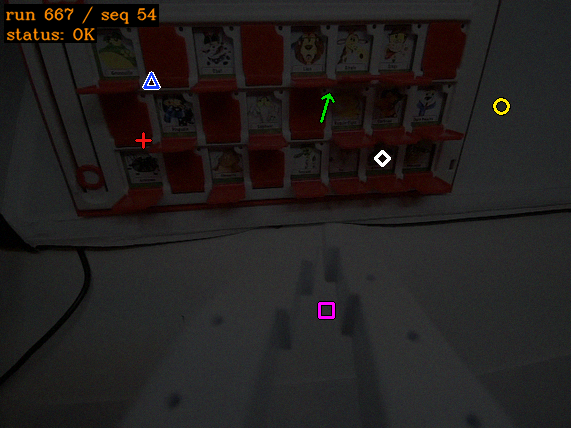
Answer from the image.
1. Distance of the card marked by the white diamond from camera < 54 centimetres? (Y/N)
Y
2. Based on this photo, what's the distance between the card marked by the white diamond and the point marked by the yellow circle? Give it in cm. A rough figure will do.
12 centimetres
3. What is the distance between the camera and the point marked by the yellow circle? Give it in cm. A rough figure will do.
28 centimetres
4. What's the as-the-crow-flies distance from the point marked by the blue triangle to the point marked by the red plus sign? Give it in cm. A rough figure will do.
4 centimetres
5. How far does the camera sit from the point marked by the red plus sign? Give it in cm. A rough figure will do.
23 centimetres
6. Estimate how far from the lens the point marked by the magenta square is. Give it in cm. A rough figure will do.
25 centimetres
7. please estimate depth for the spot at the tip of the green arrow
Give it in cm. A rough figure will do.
23 centimetres
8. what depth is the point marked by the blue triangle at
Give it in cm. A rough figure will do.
21 centimetres
